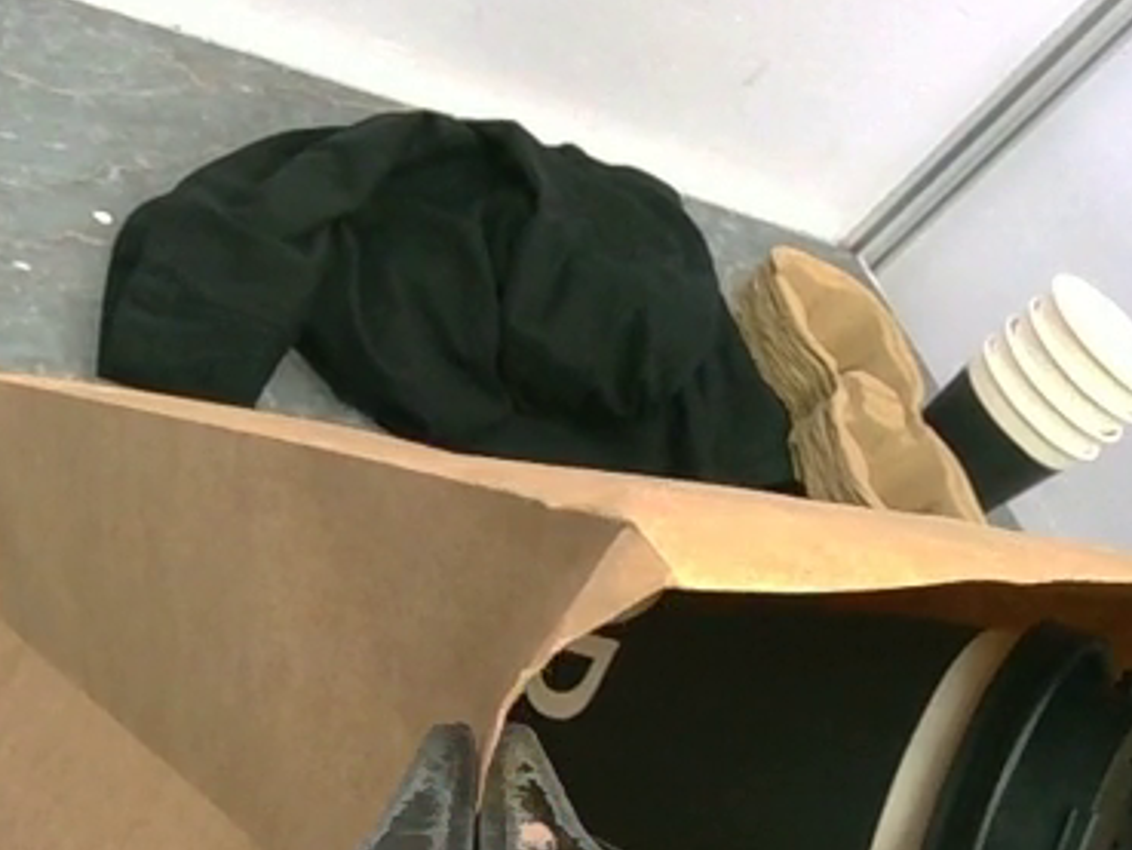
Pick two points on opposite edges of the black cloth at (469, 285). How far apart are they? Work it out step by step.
True size: about 28.9 cm
Edges: (113, 243), (732, 317)
Size in the image = sqrt((732 - 113)^2 + (317 - 243)^2) = 623 px
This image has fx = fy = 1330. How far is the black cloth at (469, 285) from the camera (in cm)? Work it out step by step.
Depth = focal length * true size / size in the image = 1330 * 28.9 / 623 = 61.7 cm
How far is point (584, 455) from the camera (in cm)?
63.4
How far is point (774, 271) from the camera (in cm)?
72.8
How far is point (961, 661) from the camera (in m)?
0.22
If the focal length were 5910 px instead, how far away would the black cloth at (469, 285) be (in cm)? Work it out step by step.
Depth = focal length * true size / size in the image = 5910 * 28.9 / 623 = 274.2 cm
